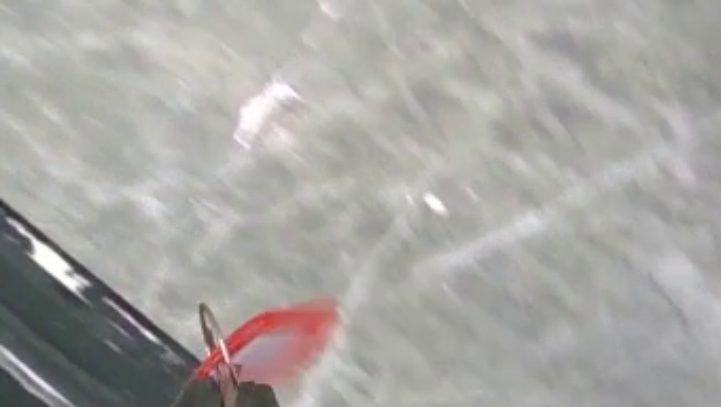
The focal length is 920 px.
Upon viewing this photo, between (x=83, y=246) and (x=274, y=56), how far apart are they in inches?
5.30

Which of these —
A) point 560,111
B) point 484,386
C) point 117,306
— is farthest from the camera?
point 117,306

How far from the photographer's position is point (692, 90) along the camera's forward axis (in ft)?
1.223

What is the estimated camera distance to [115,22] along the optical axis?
16.21 inches

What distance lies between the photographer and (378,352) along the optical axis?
1.385ft

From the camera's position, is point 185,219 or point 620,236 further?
point 185,219

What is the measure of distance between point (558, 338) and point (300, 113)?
148 mm

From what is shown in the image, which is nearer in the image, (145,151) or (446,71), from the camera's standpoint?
(446,71)

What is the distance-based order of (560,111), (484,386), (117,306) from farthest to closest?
(117,306), (484,386), (560,111)

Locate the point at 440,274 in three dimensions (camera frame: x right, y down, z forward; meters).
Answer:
(0.034, 0.032, 0.408)

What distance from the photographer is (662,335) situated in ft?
1.299

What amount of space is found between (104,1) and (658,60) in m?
0.234

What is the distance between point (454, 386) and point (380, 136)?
118mm

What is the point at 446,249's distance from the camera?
40.6cm

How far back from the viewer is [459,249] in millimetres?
405

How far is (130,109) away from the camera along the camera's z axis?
0.420m

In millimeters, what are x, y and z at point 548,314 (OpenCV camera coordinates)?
(79, 49, 403)

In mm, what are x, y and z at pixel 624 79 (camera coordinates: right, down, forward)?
(101, -47, 377)

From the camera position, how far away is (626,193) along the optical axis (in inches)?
15.20

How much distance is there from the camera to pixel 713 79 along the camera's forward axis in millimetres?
371

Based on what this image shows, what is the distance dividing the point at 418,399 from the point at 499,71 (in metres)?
0.151

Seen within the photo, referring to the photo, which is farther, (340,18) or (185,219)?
(185,219)

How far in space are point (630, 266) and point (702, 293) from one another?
30 mm
